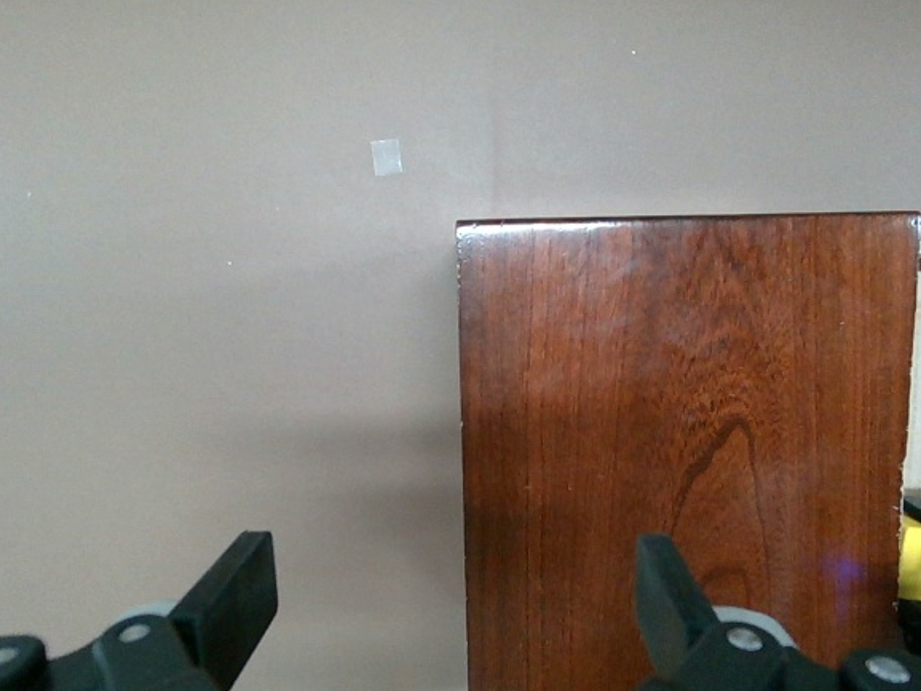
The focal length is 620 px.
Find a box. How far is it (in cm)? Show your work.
Location: (688, 446)
Edge pixels: (463, 477), (900, 468)
Size in pixels = sqrt((900 - 463)^2 + (477 - 468)^2) = 437 px
True size: about 25.2 cm
Depth = focal length * true size / size in pixels = 620 * 25.2 / 437 = 35.8 cm
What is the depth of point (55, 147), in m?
0.531
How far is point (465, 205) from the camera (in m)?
0.538
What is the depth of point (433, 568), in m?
0.573
